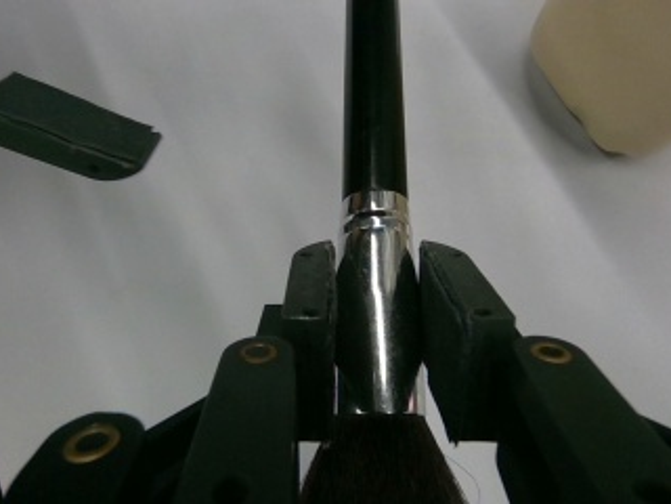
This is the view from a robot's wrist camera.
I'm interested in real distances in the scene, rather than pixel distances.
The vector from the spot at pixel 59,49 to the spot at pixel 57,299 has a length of 5.1 in.
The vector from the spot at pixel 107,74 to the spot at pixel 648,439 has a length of 10.1 in.
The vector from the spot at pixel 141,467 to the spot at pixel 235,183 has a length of 6.7 in.
